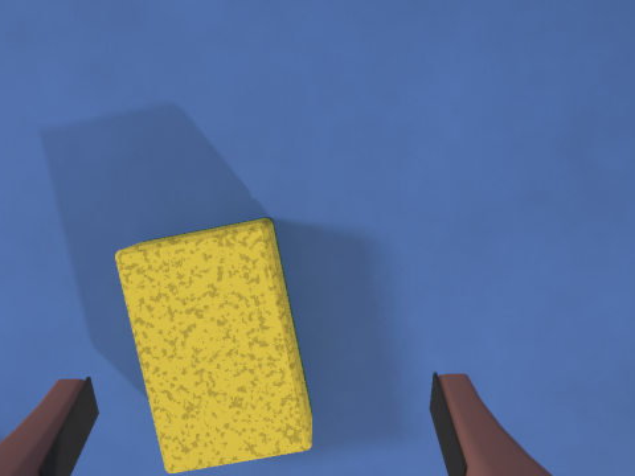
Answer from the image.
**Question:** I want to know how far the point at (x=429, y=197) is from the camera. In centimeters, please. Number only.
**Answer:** 22.4

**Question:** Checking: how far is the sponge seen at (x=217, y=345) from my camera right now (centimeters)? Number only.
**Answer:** 20.0

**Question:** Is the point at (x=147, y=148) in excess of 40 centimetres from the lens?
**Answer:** no

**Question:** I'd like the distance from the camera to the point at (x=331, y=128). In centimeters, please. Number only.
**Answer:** 22.1

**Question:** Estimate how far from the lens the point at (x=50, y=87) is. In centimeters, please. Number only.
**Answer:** 21.9

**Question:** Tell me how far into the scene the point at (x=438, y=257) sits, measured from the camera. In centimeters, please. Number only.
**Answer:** 22.7

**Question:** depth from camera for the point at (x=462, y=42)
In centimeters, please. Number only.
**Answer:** 21.7

